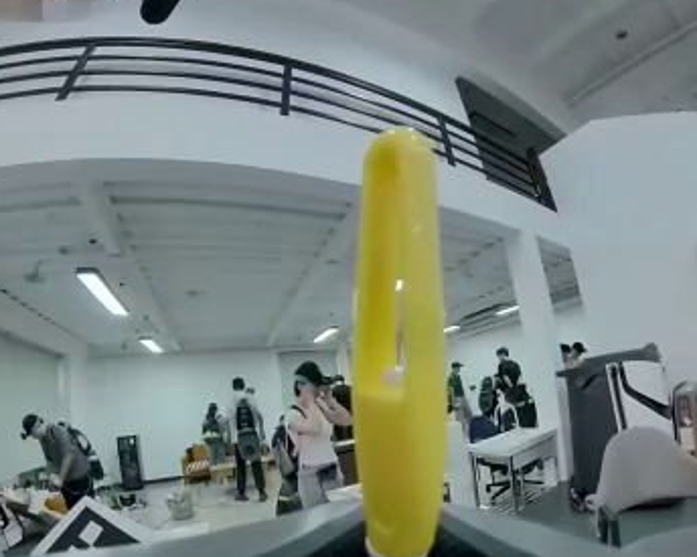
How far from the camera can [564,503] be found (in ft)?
4.910

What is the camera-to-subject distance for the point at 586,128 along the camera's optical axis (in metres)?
2.893

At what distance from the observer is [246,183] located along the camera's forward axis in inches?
75.42

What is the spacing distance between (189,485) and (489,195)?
663.6 centimetres

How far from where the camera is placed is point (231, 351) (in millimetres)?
6101

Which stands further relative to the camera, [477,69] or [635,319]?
[477,69]

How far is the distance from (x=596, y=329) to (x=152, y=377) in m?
7.193

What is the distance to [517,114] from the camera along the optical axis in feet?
17.669

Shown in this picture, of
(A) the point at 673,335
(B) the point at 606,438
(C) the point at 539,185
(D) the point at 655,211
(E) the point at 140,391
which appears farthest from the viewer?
(E) the point at 140,391

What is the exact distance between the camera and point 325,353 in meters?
6.156

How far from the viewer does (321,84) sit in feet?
8.410

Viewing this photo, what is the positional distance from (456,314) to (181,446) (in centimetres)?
597.0

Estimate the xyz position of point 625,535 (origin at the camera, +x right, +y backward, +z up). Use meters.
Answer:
(1.492, -0.856, -1.350)

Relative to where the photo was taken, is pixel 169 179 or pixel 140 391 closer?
pixel 169 179

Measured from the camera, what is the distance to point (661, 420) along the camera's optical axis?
1153 millimetres

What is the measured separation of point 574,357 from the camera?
11.387 feet

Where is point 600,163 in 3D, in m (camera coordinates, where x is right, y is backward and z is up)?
(2.666, -2.711, 1.443)

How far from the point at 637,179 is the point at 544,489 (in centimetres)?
321.7

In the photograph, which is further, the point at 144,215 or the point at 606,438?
the point at 144,215

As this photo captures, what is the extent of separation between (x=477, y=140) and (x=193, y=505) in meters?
6.321

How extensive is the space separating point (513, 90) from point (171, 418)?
26.596ft

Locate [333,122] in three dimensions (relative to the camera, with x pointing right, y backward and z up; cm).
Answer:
(-14.6, -245.6, 124.9)

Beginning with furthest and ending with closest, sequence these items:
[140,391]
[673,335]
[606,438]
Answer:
[140,391]
[673,335]
[606,438]
